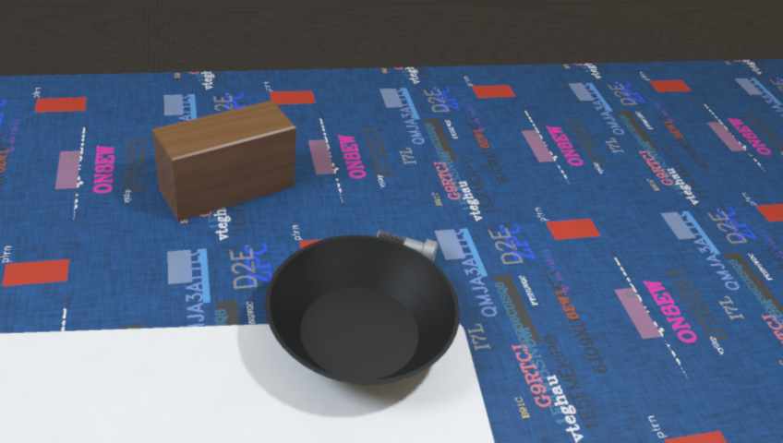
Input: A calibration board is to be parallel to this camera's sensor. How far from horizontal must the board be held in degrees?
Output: 48
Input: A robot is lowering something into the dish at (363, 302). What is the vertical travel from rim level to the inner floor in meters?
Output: 0.03
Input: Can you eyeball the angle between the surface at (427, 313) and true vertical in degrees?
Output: 37
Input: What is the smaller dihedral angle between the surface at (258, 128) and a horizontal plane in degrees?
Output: 0
